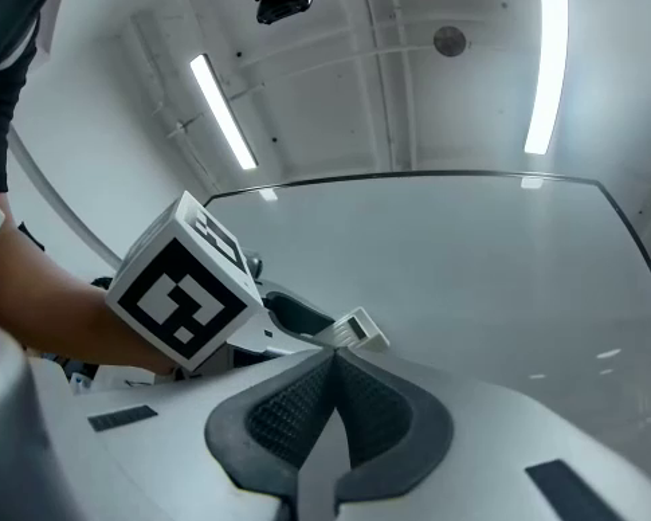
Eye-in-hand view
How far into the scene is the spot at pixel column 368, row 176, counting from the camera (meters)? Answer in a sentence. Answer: The photo places the spot at pixel column 368, row 176 at a depth of 0.5 m.
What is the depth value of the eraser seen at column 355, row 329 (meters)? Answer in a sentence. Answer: From the viewpoint of this photo, the eraser seen at column 355, row 329 is 0.2 m away.
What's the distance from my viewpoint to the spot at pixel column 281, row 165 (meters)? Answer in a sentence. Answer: The spot at pixel column 281, row 165 is at a depth of 2.7 m.
